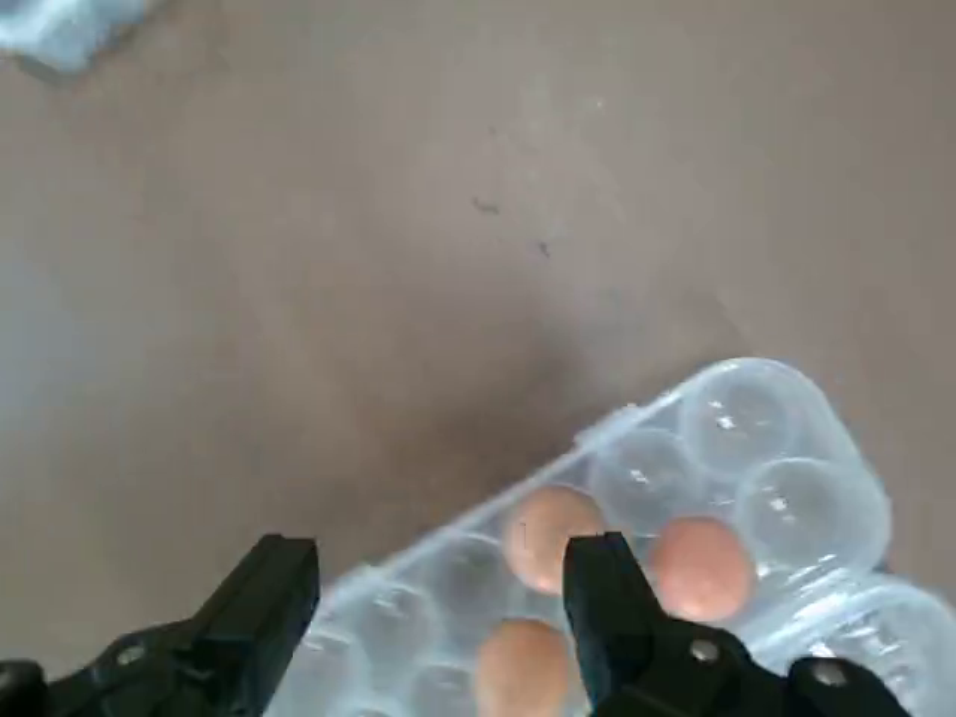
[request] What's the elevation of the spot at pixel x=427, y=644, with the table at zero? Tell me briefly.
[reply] Relative to the table, the height of the spot at pixel x=427, y=644 is 0.020 m.
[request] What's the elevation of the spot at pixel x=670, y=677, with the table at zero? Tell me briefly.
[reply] The spot at pixel x=670, y=677 is 0.203 m above the table.
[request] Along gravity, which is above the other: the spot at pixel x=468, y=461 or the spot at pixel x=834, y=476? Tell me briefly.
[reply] The one that's higher is the spot at pixel x=834, y=476.
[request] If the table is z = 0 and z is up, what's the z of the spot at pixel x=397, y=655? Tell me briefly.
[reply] Measured up from the table, the spot at pixel x=397, y=655 is at 0.018 m.
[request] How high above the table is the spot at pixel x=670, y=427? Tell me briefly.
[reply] The spot at pixel x=670, y=427 is 0.026 m above the table.
